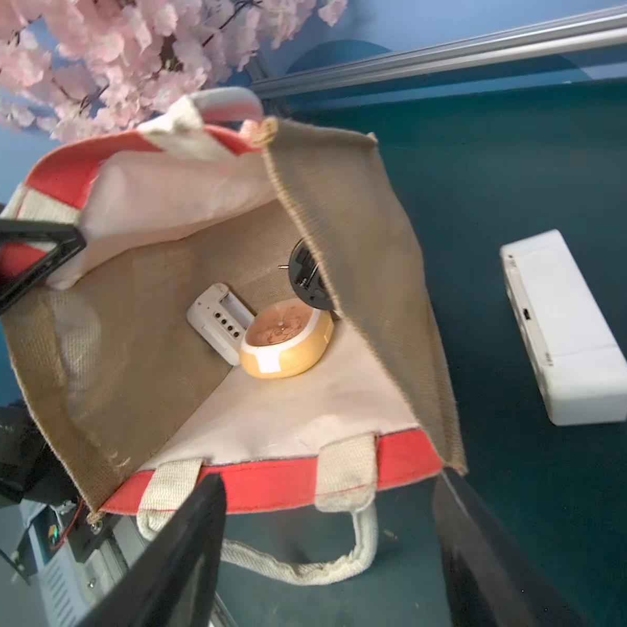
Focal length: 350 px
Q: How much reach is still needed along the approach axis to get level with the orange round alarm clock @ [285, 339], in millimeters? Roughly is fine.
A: Roughly 239mm
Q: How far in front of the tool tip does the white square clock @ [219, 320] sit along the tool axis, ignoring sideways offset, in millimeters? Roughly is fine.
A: Roughly 271mm
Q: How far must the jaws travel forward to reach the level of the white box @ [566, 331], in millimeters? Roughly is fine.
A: Roughly 160mm
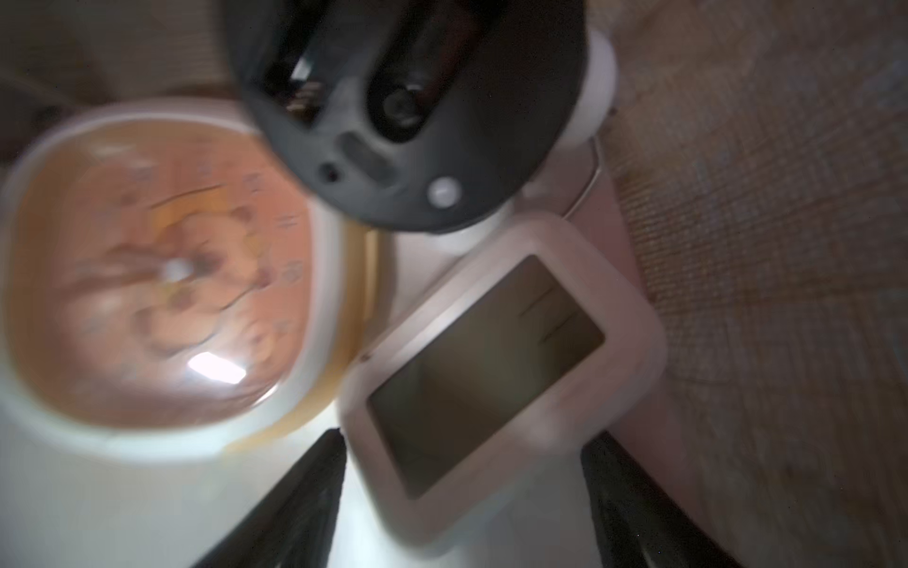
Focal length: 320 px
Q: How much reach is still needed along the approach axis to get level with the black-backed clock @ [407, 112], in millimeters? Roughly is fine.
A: Roughly 9mm
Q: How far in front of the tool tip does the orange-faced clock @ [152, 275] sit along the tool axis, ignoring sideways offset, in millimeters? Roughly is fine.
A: Roughly 18mm
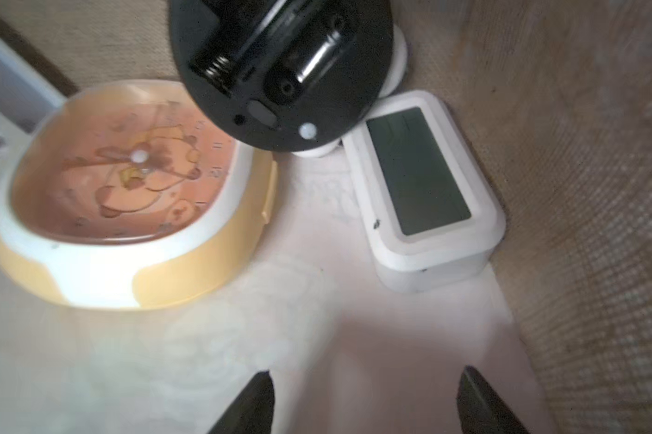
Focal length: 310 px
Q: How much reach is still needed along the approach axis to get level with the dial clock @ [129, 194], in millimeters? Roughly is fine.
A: Roughly 63mm
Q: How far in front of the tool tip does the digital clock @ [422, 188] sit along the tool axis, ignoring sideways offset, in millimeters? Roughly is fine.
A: Roughly 67mm
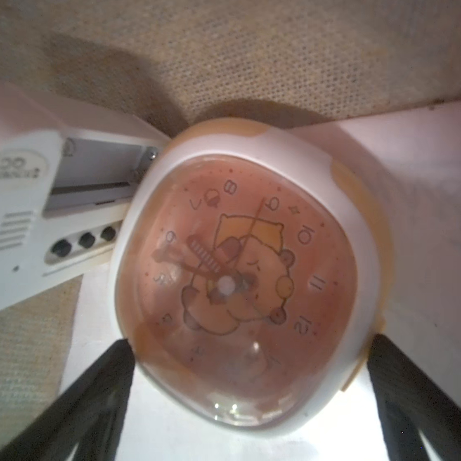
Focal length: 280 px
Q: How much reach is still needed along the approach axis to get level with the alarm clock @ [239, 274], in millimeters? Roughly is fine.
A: Roughly 13mm
